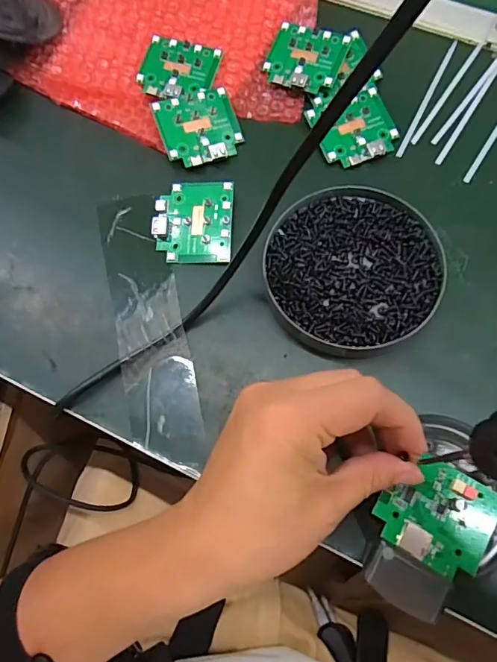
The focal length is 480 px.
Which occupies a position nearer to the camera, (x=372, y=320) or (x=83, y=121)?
(x=372, y=320)

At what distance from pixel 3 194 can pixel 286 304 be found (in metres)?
0.235

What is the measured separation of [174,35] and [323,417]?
33.8 centimetres

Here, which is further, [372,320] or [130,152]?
[130,152]

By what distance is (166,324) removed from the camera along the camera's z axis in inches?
12.36

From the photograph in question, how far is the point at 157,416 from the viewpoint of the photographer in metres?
0.298

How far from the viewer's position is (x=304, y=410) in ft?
0.691

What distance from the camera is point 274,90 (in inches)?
14.75

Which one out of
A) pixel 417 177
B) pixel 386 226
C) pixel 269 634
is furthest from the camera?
pixel 269 634

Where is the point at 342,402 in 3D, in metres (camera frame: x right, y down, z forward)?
(0.042, 0.032, 0.212)

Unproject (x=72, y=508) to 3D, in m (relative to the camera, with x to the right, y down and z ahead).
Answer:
(-0.180, 0.181, 0.487)

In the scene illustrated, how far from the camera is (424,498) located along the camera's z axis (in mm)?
262

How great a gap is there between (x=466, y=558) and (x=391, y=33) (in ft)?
0.809

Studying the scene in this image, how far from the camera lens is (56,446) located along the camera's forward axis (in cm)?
48.3

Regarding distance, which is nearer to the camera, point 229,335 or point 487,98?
point 229,335

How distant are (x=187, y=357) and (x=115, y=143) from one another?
0.183 m

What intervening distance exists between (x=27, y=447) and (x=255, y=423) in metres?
0.325

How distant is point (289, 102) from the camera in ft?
1.223

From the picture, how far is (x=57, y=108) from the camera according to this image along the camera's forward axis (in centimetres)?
38.1

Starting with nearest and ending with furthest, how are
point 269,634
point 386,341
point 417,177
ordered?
1. point 386,341
2. point 417,177
3. point 269,634

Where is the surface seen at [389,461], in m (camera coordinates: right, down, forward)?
(0.072, 0.066, 0.242)

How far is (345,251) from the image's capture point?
31.5 cm

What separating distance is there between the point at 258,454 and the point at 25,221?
0.256 meters
